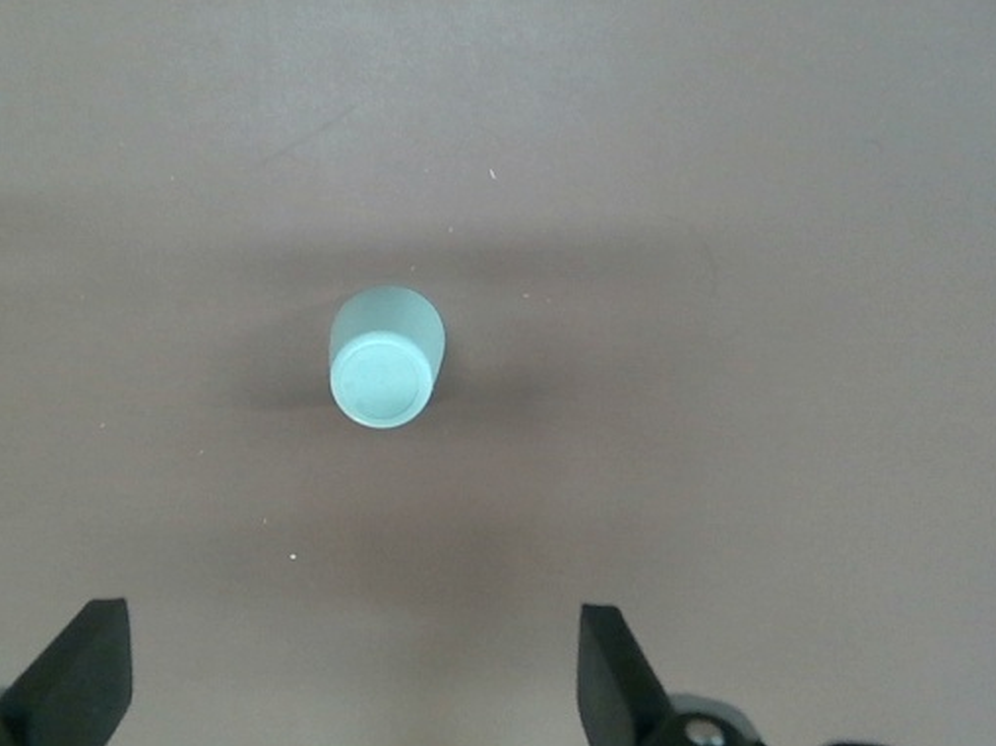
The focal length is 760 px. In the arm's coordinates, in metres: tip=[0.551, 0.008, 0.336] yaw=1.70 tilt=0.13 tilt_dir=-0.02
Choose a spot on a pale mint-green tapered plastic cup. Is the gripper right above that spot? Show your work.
Pale mint-green tapered plastic cup: pixel (388, 341)
Spot straight below the gripper: (396, 340)
Error right in the picture ~ -0.004 m
Error up in the picture ~ 0.000 m
Picture right, in the arm's axes = (cos(yaw), sin(yaw)) = (cos(1.70), sin(1.70)) = (-0.129, 0.992)
Picture up, in the arm's axes = (-sin(yaw), cos(yaw)) = (-0.992, -0.129)
Move = error right * picture right + error up * picture up = -0.004 * (-0.129, 0.992) + 0.000 * (-0.992, -0.129) = (0.001, -0.004) m
New position = tip + move = (0.551, 0.008) + (0.001, -0.004) = (0.552, 0.004) m
Length of the move = sqrt(0.001**2 + (-0.004)**2) = 0.004 m
Lined up (within 0.02 m)? 0.004 < 0.02, so yes
